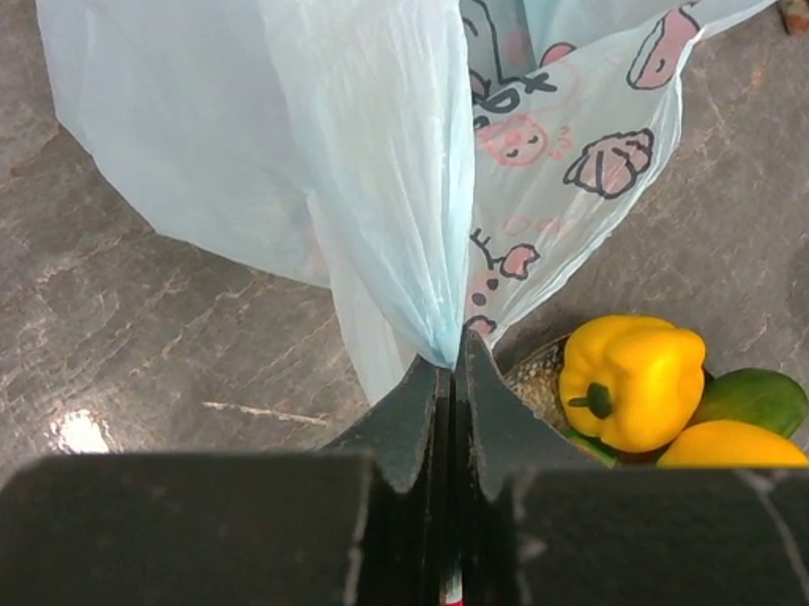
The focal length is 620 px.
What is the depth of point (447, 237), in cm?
12.4
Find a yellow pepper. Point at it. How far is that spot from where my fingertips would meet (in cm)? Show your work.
Where the fingertips would meet: at (454, 346), depth ≈ 14.9 cm
Yellow pepper: at (633, 376), depth ≈ 33.8 cm
Ahead = object depth - fingertip depth = 33.8 - 14.9 = 18.9 cm
Right of the fingertips ≈ 9.6 cm
Down from the fingertips ≈ 4.0 cm
Total distance = sqrt(ahead^2 + right^2 + down^2) = sqrt(18.9^2 + 9.6^2 + 4.0^2) = 21.6 cm
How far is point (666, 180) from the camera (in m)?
0.461
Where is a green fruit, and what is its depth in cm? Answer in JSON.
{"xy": [765, 400], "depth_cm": 39.6}
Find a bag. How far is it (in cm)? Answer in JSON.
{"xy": [398, 97], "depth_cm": 13.0}
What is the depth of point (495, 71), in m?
0.377
